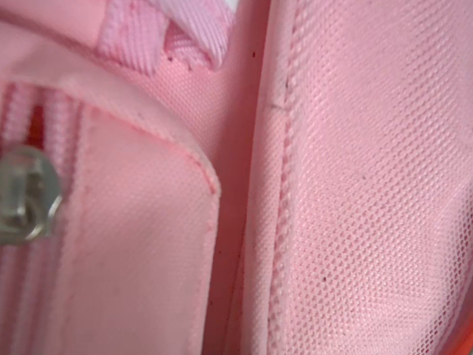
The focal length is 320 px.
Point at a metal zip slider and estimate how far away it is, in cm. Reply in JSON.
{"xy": [23, 191], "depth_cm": 5.2}
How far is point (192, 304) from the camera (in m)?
0.084
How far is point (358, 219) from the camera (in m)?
0.097
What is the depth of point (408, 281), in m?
0.114
